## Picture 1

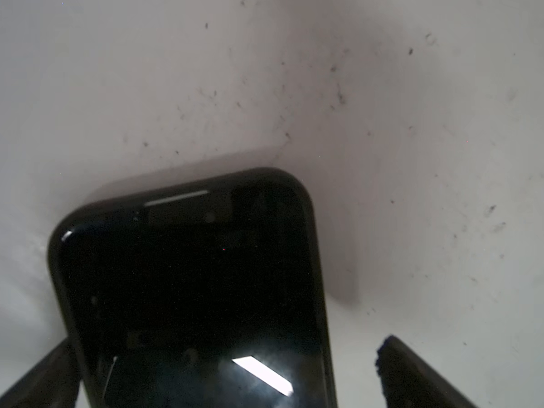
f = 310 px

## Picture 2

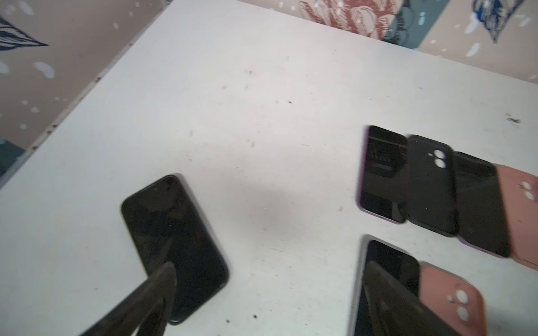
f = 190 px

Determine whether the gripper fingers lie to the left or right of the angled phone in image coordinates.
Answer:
left
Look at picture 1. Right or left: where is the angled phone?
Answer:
left
